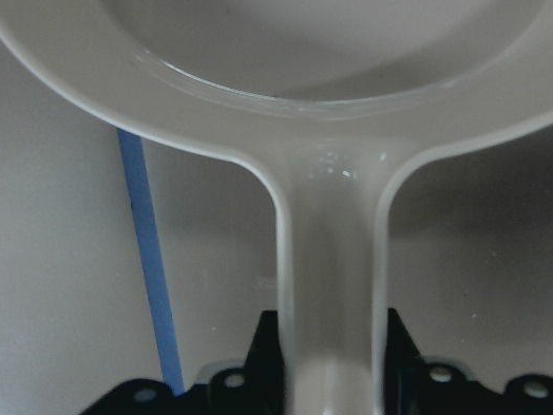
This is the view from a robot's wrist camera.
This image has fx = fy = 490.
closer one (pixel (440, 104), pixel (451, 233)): pixel (440, 104)
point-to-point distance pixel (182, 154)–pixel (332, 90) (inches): 2.7
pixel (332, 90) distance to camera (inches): 7.2
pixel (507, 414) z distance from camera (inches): 3.9
